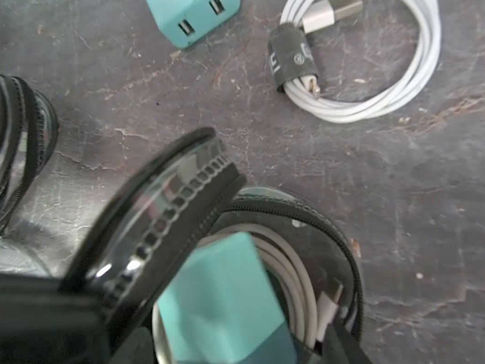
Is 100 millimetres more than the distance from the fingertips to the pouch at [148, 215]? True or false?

true

